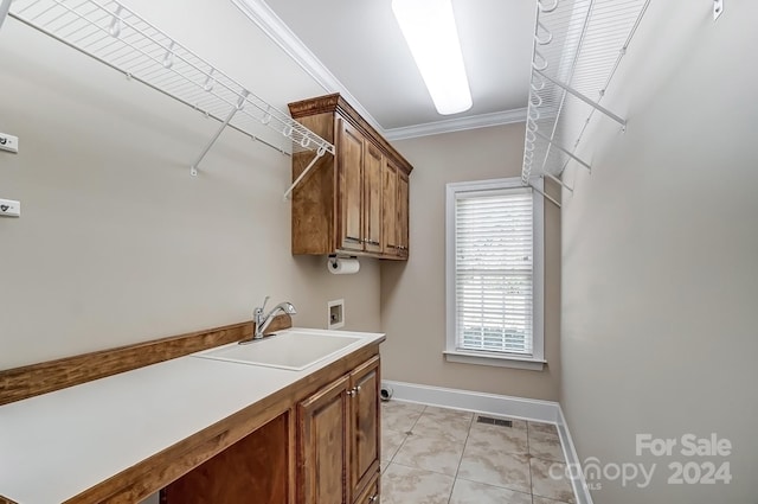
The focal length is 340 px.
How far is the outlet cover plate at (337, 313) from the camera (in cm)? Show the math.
Edges: (336, 299), (336, 328)
True size ≈ 22.1 cm
Apparent size = 328 − 299 = 29 px
Depth = focal length × true size ÷ apparent size = 340 × 22.1 ÷ 29 = 259.1 cm
